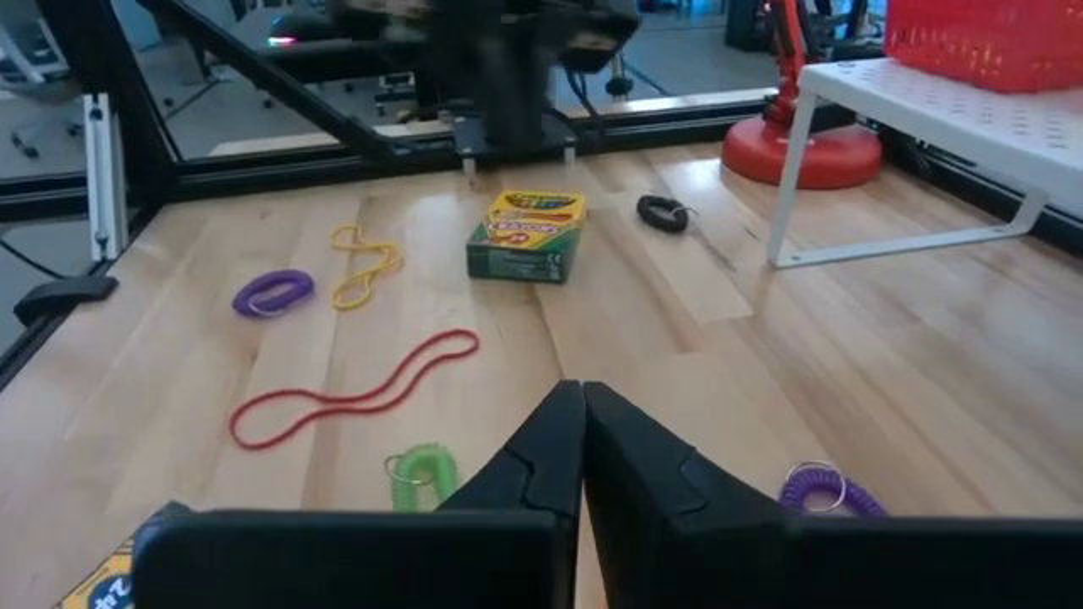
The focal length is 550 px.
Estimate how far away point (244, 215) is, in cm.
51.5
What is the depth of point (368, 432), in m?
0.288
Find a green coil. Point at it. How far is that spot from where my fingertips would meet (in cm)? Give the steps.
Where the fingertips would meet: pixel (589, 400), depth ≈ 10.9 cm
Green coil: pixel (427, 472), depth ≈ 26.4 cm
Ahead = object depth − fingertip depth = 26.4 − 10.9 = 15.5 cm
Right of the fingertips ≈ -6.3 cm
Down from the fingertips ≈ 6.1 cm
Distance = √(ahead² + right² + down²) = √(15.5² + (-6.3)² + 6.1²) = 17.8 cm
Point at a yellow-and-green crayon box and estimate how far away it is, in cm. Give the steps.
Position in the image: (525, 239)
Opposite edges: (475, 233), (578, 238)
Size in the image = √((578 − 475)² + (238 − 233)²) = 103 px
Real size ≈ 7.6 cm
Distance from the camera = focal length × real size / size in the image = 550 × 7.6 / 103 = 40.6 cm
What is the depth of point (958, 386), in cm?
29.6
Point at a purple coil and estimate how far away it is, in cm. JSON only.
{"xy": [814, 481], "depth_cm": 24.6}
